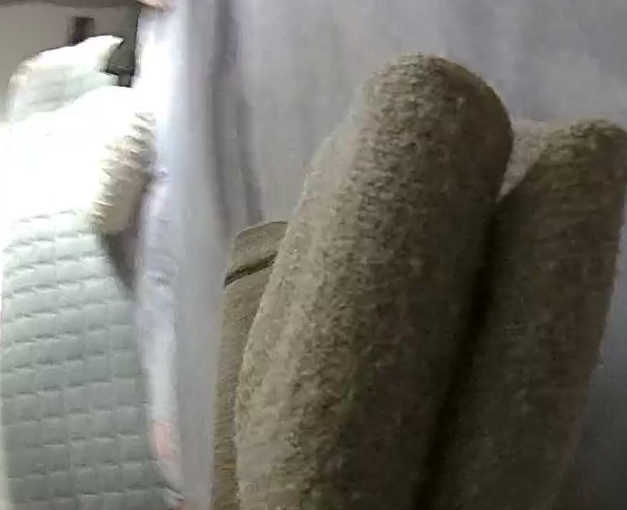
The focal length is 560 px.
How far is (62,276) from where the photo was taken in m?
1.471

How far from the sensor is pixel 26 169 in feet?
5.127

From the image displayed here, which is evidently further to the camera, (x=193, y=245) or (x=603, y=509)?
(x=193, y=245)

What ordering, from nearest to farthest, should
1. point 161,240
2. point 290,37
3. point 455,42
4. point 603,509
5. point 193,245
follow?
1. point 603,509
2. point 455,42
3. point 290,37
4. point 193,245
5. point 161,240

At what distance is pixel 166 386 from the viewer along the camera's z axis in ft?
3.676

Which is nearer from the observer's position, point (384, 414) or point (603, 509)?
point (384, 414)

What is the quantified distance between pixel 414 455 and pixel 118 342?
1.487m

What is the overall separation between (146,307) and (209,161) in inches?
31.21

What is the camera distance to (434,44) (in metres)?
0.234

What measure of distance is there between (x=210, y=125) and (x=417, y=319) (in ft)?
1.973

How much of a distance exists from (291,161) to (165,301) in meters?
0.762

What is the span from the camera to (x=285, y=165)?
0.437 m

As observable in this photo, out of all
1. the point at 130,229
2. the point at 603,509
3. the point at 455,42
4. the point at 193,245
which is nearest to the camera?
the point at 603,509

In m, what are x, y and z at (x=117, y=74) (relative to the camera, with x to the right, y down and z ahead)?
(-0.604, -0.589, 1.605)

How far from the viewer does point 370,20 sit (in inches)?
11.52

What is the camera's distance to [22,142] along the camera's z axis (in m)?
1.595

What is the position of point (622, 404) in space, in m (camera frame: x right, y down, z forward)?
(0.085, 0.038, 0.133)

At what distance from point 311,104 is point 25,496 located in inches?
56.42

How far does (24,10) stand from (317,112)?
2.216 m

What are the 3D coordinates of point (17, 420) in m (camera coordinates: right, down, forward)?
(-0.839, 0.409, 1.350)

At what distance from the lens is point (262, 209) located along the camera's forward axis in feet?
1.650

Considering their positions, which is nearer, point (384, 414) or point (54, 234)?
point (384, 414)

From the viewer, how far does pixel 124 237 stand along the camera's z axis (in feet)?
4.927
